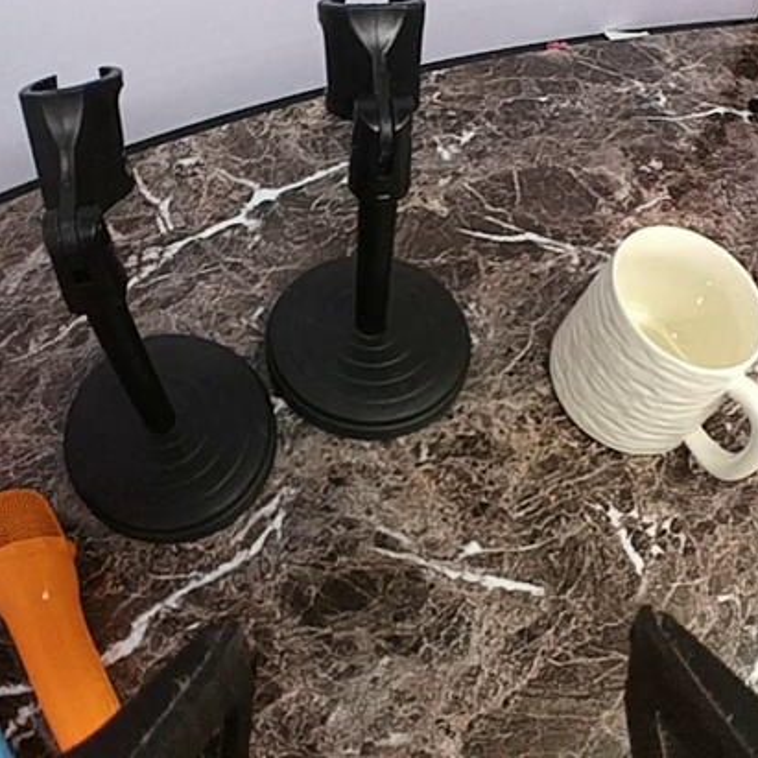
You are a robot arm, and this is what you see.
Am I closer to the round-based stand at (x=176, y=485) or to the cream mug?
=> the round-based stand
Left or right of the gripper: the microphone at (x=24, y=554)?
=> left
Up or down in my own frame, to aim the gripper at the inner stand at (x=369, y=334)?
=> down
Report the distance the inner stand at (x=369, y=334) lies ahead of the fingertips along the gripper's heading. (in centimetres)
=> 23.6 cm
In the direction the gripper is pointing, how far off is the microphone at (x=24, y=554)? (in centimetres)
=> 9.3 cm
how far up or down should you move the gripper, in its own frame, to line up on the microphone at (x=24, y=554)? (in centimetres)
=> 9.0 cm down
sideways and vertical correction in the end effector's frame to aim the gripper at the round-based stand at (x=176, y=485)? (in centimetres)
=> 11.9 cm to the left / 9.4 cm down
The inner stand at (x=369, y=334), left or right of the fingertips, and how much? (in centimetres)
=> 3.3 cm to the left
